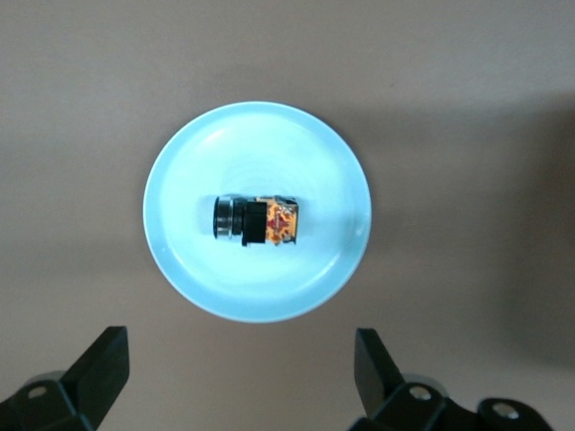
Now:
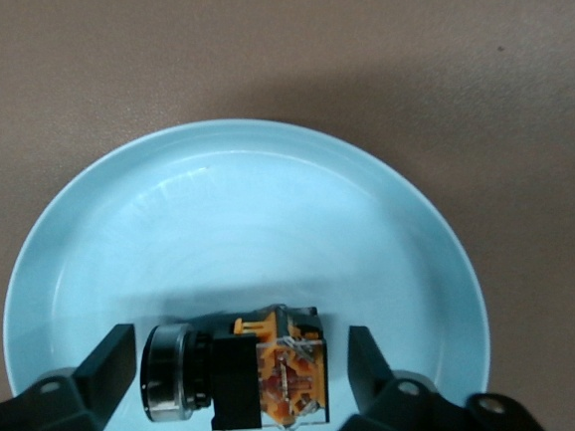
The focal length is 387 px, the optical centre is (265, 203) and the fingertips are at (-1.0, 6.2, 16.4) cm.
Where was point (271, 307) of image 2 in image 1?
[273, 195]
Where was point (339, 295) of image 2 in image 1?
[306, 191]
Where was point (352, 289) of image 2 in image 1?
[312, 189]
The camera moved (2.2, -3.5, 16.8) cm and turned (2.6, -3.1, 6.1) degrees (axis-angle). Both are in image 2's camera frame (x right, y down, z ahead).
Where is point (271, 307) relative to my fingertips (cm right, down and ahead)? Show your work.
In image 1: (273, 195)
Lens distortion: small
Corrected for the turn = (273, 195) rotated by (-2.6, 3.1, -6.1) degrees = (294, 211)
Disparity in y = 211 - 307 = -96 px
Pixels from centre = 211 - 203 = 8 px
Depth = (focal length × move down - pixels from centre × move ahead) / disparity = (387 × (-3.5) - 8 × 16.8) / (-96) = (-1354.5 - 134.4) / (-96) = -1488.9 / (-96) = 15.5 cm
Right of the camera = (x - centre x) × depth / focal length = (271 - 265) × 15.5 / 387 = 0.2 cm
Down from the camera = (y - centre y) × depth / focal length = (307 - 203) × 15.5 / 387 = 4.2 cm
From the fingertips = (right, down, depth) - fingertips = (0.2, 4.2, 15.5) - (-1.0, 6.2, 16.4) = (1.2, -2.0, -0.9) cm
Is that point where the fingertips would close? no
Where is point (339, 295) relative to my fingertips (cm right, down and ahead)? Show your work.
In image 1: (306, 191)
Lens distortion: small
Corrected for the turn = (306, 191) rotated by (-2.6, 3.1, -6.1) degrees = (327, 203)
Disparity in y = 203 - 295 = -92 px
Pixels from centre = 203 - 203 = 0 px
Depth = (focal length × move down - pixels from centre × move ahead) / disparity = (387 × (-3.5) - 0 × 16.8) / (-92) = (-1354.5 - 0) / (-92) = -1354.5 / (-92) = 14.7 cm
Right of the camera = (x - centre x) × depth / focal length = (339 - 265) × 14.7 / 387 = 2.8 cm
Down from the camera = (y - centre y) × depth / focal length = (295 - 203) × 14.7 / 387 = 3.5 cm
From the fingertips = (right, down, depth) - fingertips = (2.8, 3.5, 14.7) - (-1.0, 6.2, 16.4) = (3.8, -2.7, -1.7) cm
Is that point where the fingertips would close? no
